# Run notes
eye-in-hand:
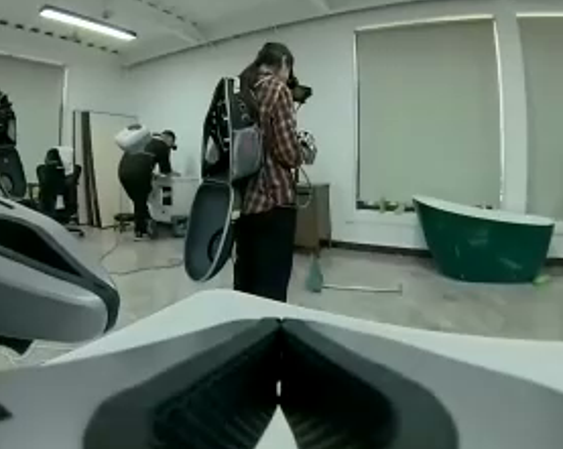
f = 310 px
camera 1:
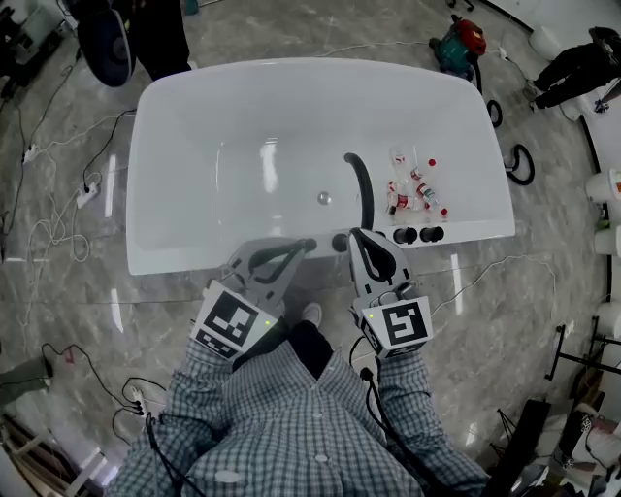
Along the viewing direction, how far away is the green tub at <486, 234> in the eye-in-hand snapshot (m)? Around 2.40 meters.
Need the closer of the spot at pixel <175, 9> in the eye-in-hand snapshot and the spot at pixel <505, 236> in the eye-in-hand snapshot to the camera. The spot at pixel <505, 236> in the eye-in-hand snapshot.
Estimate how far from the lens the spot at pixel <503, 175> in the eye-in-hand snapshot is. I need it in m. Around 2.81 meters.
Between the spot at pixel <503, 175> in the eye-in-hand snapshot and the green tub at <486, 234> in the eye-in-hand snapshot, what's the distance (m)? Around 0.91 meters.
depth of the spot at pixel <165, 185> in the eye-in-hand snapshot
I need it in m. Around 4.05 meters.
